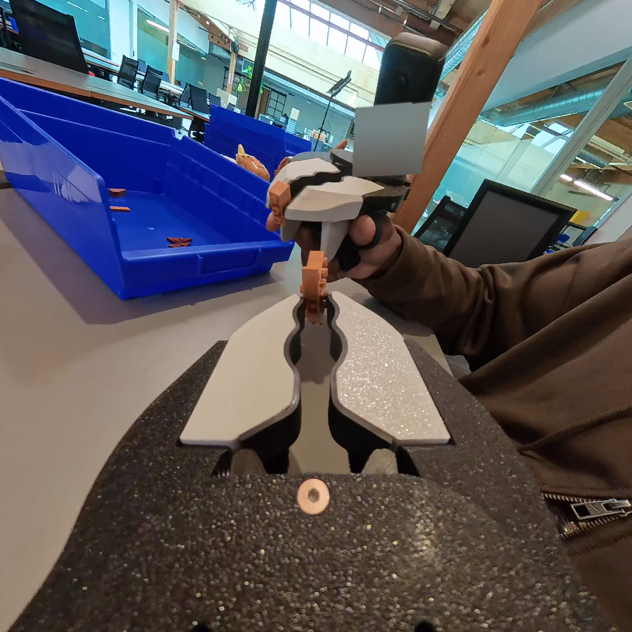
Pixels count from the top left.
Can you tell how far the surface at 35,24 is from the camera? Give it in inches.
Maybe 76.4in.

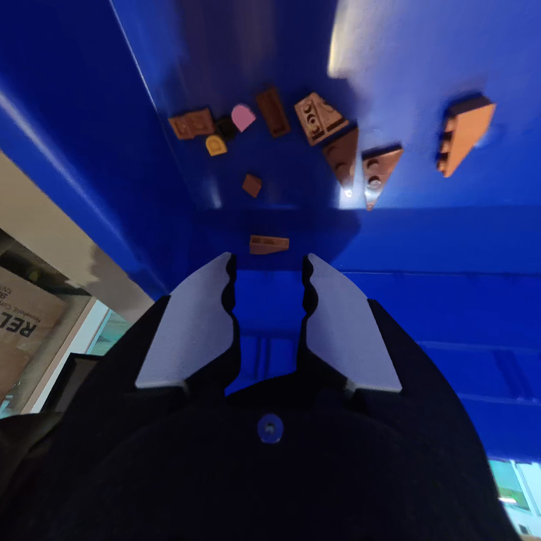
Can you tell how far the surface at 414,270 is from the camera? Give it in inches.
Maybe 6.3in.

